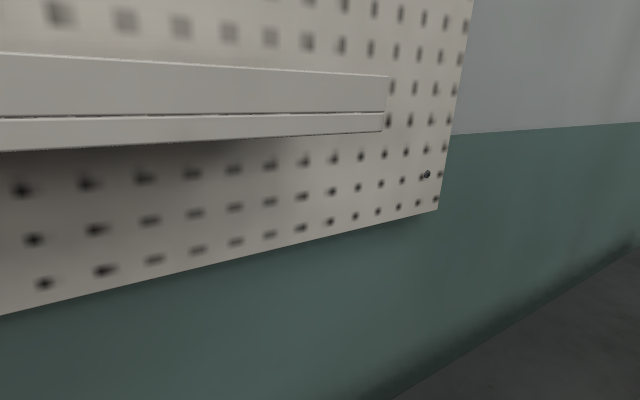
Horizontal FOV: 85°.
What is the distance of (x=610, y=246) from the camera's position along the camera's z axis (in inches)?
31.43

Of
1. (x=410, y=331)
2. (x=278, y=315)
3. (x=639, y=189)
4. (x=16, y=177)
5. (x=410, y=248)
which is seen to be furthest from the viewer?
(x=639, y=189)

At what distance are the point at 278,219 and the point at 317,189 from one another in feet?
0.120

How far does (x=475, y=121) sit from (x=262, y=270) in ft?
0.895

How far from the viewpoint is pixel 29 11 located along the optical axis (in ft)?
0.476

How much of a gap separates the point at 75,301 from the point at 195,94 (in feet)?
0.592

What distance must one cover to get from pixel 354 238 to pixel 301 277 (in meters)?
0.061

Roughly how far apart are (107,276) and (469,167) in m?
0.356

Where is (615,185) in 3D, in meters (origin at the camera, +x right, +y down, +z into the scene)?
(0.582, -0.029, 0.685)

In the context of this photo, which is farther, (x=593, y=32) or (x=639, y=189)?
(x=639, y=189)

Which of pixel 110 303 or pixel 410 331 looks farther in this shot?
pixel 410 331

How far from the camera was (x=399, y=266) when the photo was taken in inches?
14.80

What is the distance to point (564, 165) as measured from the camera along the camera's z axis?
52.7cm

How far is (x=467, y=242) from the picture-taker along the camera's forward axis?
43.9cm

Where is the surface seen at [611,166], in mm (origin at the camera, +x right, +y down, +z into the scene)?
(536, -62, 640)

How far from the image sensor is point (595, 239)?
721 millimetres

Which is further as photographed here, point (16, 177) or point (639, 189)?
point (639, 189)

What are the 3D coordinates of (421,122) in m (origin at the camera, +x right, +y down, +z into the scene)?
(0.086, -0.066, 0.296)

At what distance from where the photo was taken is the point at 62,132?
0.278 feet

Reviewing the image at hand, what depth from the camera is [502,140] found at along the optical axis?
411 mm

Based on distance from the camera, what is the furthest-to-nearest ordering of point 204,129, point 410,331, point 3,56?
1. point 410,331
2. point 204,129
3. point 3,56

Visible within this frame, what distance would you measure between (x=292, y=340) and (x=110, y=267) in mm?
181

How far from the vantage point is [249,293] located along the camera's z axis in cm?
27.7
